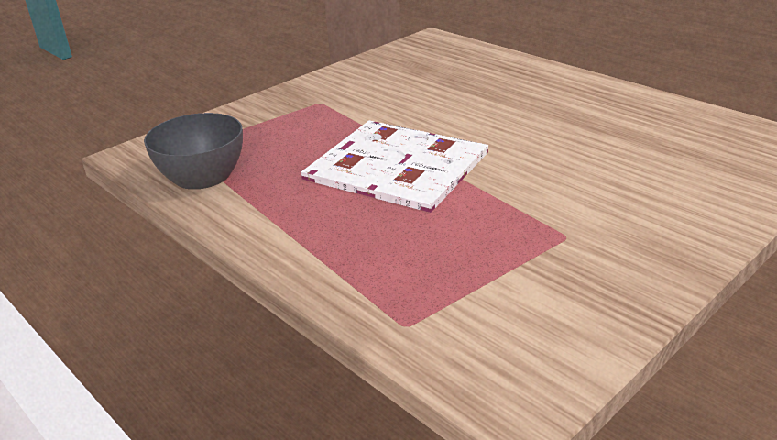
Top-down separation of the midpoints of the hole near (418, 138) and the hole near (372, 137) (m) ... 0.059
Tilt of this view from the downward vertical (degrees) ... 57
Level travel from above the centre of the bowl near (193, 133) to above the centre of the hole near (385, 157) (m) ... 0.230
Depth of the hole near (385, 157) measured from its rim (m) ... 0.004
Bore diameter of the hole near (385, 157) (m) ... 0.048
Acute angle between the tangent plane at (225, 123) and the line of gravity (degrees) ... 8
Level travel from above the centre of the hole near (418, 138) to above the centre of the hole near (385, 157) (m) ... 0.064
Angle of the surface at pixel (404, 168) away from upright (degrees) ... 88
